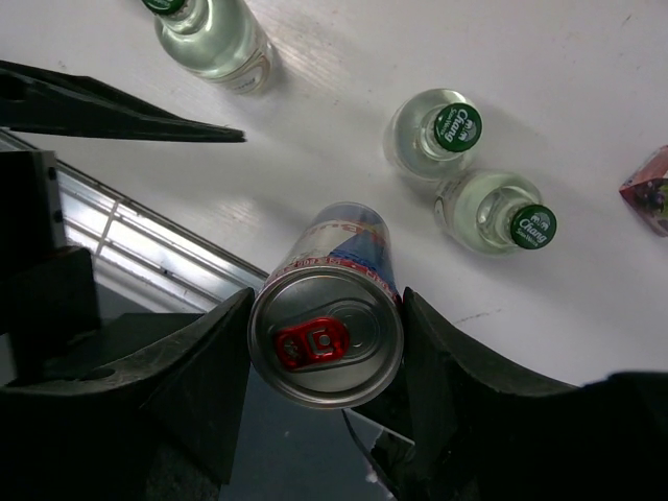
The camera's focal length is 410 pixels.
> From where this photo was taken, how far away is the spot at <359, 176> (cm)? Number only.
40.1
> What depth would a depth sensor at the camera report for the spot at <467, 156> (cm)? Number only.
25.1
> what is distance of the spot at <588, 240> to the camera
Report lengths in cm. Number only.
40.7
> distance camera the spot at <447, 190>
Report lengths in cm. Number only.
33.6
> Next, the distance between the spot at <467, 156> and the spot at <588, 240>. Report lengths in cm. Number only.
23.5
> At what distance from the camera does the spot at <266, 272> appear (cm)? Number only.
42.4
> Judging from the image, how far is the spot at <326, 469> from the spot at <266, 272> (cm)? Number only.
23.8
